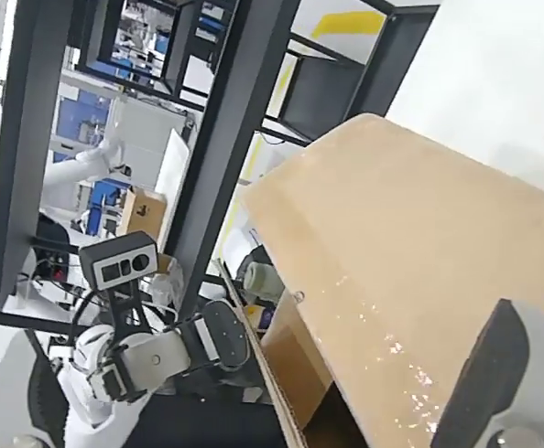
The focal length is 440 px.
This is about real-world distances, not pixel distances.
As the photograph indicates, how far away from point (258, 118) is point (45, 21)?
333 mm

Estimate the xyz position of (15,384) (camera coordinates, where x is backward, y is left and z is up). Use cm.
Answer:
(-9.3, 5.6, -3.5)

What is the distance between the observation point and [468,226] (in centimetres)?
20.1

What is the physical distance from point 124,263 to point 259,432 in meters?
0.613

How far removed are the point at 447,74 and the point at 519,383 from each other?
522 millimetres

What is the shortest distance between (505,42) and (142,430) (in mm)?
805

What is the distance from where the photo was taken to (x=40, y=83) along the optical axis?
72.4 centimetres

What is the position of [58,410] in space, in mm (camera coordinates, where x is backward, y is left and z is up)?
(-94, 47, -41)

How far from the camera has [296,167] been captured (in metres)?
0.353

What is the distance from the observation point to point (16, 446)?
0.250 feet

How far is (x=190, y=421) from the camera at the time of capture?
813 mm

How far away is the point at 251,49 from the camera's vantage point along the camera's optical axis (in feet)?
2.582

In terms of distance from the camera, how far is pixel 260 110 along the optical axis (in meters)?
0.718

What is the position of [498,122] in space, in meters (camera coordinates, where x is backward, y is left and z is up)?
(-0.435, -0.220, 0.096)

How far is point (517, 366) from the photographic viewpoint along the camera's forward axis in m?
0.078

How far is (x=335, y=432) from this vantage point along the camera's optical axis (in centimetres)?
32.2
